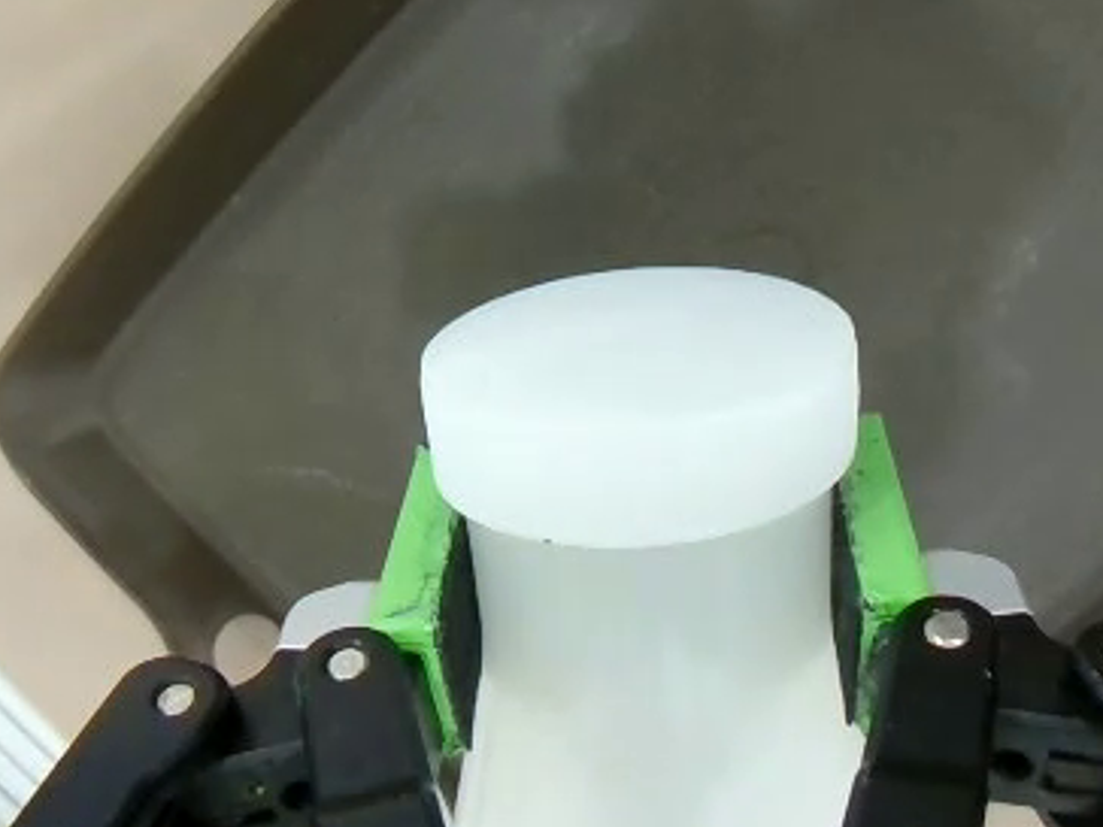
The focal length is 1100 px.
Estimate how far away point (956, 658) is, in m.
0.099
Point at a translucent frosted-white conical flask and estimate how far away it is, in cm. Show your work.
Pixel: (637, 377)
Edges: (475, 589), (827, 586)
Size in pixels = √((827 − 475)² + (589 − 586)²) = 352 px
True size ≈ 4.2 cm
Depth = focal length × true size ÷ size in pixels = 1100 × 4.2 ÷ 352 = 13.1 cm
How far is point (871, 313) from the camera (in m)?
0.276
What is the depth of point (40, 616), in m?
0.322
